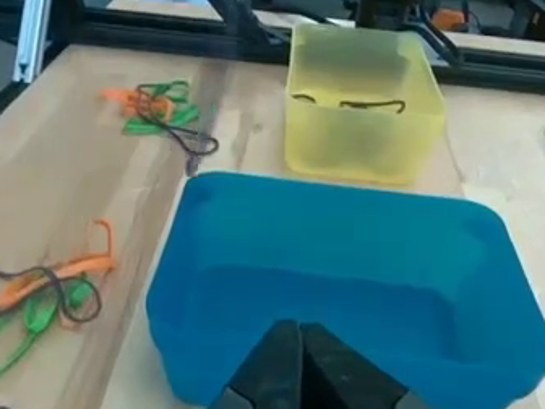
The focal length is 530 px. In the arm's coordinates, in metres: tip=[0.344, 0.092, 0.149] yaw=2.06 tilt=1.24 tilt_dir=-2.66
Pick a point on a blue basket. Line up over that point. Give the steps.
Blue basket: at (388, 265)
Spot straight below the gripper: below the picture
Offset right in the picture ≈ 0.080 m
Offset up in the picture ≈ 0.186 m
Picture right, in the arm's axes = (cos(yaw), sin(yaw)) = (cos(2.06), sin(2.06)) = (-0.470, 0.883)
Picture up, in the arm's axes = (-sin(yaw), cos(yaw)) = (-0.883, -0.470)
Move = offset right × picture right + offset up × picture up = 0.080 × (-0.470, 0.883) + 0.186 × (-0.883, -0.470) = (-0.202, -0.017) m
Goal = tip + move = (0.344, 0.092) + (-0.202, -0.017) = (0.142, 0.075) m
Length of the move = √((-0.202)² + (-0.017)²) = 0.203 m
Lined up before moving (within 0.02 m)? 0.203 ≥ 0.02, so no
